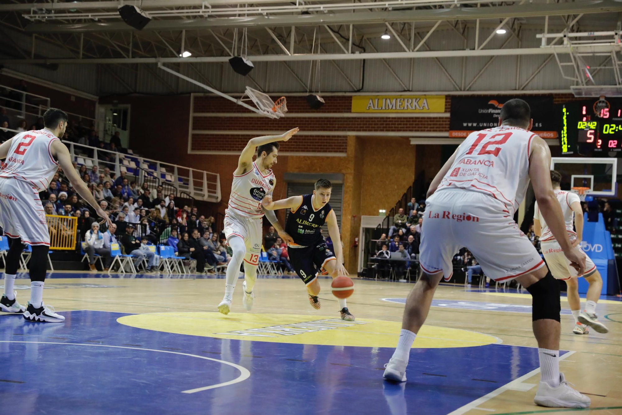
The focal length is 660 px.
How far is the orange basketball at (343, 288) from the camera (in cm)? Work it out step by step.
Edges: (331, 287), (353, 287)
Actual span ≈ 23.0 cm
Apparent span = 353 − 331 = 22 px
Distance from the camera = focal length × actual span ÷ apparent span = 660 × 23.0 ÷ 22 = 690.0 cm
